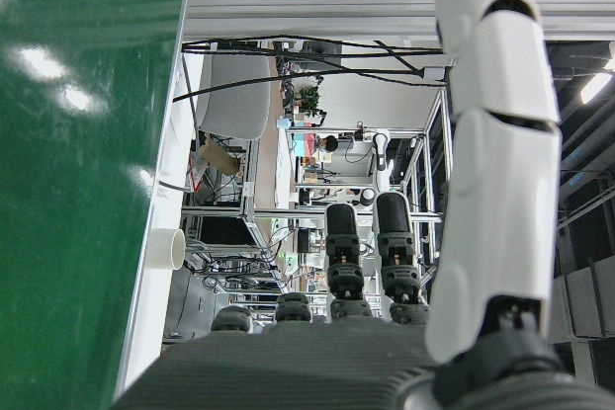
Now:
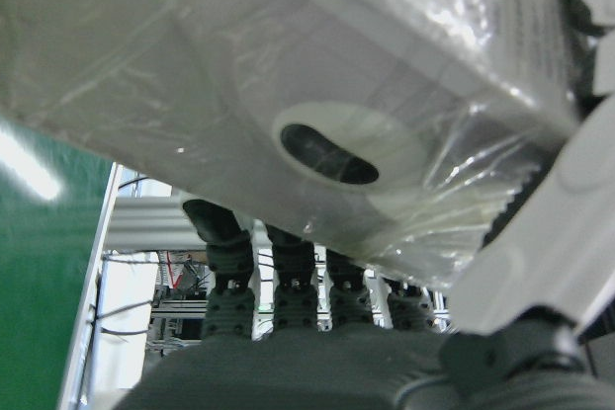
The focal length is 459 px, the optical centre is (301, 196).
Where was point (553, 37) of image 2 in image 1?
out of view
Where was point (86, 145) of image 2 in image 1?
out of view
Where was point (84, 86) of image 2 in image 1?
out of view
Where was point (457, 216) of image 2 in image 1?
out of view
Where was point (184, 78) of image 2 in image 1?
out of view
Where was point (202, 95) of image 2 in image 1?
out of view
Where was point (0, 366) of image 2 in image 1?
out of view
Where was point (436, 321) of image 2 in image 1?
out of view
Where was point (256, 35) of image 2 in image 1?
out of view
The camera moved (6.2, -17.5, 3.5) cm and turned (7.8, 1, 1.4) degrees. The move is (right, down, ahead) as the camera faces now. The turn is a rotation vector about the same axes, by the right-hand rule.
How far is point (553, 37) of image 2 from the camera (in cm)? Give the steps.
In image 1: out of view, so can't triangulate
Depth by eye ≈ 9.9 cm
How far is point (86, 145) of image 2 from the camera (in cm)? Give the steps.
In image 1: out of view, so can't triangulate
Depth by eye ≈ 11.0 cm
